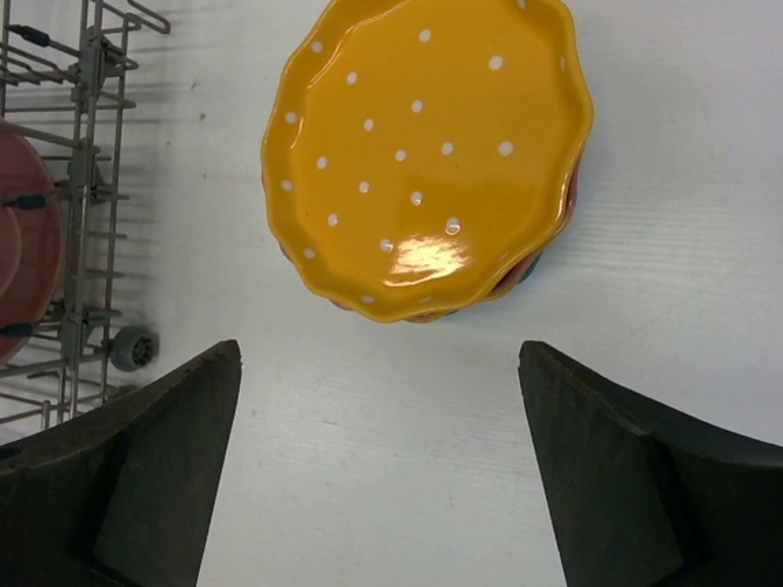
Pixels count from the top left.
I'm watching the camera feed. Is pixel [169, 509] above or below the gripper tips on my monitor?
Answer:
below
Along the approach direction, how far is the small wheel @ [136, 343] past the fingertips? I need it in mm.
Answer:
~151 millimeters
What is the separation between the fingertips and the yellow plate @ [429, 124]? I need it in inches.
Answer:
~6.7 inches
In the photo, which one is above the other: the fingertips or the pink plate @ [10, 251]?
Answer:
the pink plate @ [10, 251]
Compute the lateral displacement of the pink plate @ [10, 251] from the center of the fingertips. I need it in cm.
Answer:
25.0 centimeters left
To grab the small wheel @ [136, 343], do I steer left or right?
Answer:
left
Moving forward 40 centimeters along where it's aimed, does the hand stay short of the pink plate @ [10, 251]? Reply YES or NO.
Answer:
NO
